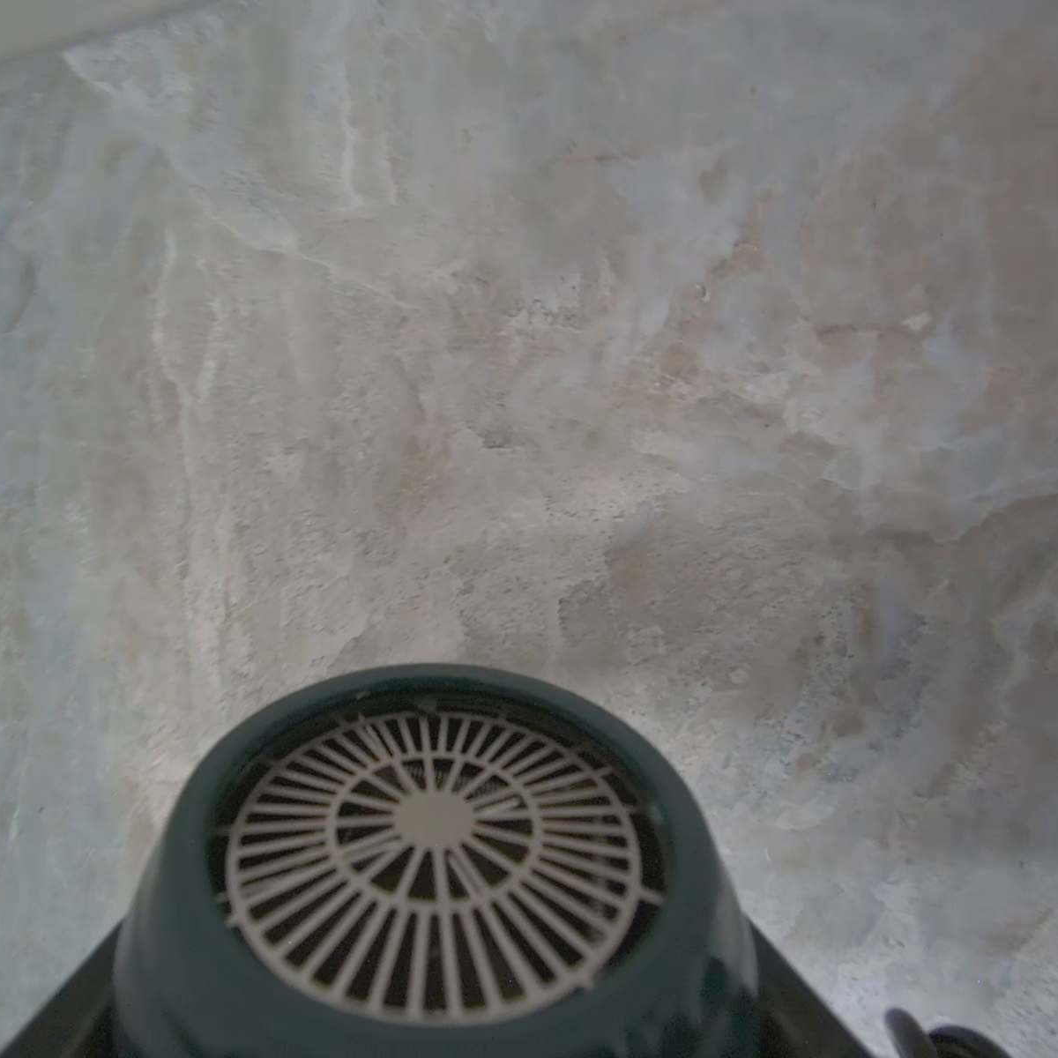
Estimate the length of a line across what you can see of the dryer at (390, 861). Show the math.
Real span ~ 6.6 cm
Opposite edges: (148, 861), (721, 861)
Apparent span = 721 - 148 = 573 px
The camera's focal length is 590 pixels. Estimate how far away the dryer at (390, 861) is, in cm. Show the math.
Depth = focal length * real span / apparent span = 590 * 6.6 / 573 = 6.8 cm
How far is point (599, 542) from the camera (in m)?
0.202
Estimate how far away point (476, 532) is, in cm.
20.9
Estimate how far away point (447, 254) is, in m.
0.219
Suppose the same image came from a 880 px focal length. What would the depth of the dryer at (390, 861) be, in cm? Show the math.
Depth = focal length * real span / apparent span = 880 * 6.6 / 573 = 10.1 cm
